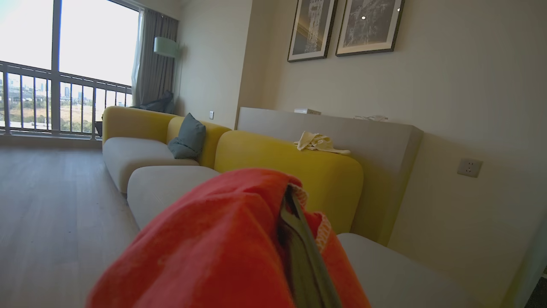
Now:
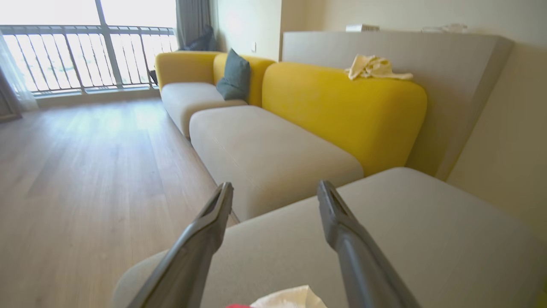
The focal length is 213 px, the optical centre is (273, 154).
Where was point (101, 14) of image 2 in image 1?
[55, 61]
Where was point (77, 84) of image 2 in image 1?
[2, 125]
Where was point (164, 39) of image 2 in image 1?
[120, 95]
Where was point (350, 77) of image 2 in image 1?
[298, 148]
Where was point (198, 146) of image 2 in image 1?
[134, 205]
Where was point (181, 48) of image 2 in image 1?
[136, 106]
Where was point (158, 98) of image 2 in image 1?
[98, 150]
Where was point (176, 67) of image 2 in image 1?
[126, 122]
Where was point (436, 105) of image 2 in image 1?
[370, 178]
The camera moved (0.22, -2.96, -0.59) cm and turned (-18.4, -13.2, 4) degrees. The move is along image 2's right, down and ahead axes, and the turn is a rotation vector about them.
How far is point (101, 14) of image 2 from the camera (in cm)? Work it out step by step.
In image 1: (55, 61)
Lens distortion: too large to triangulate
Estimated depth ≈ 243.0 cm
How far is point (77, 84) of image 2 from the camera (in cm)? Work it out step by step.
In image 1: (2, 125)
Lens distortion: too large to triangulate
Estimated depth ≈ 262.4 cm
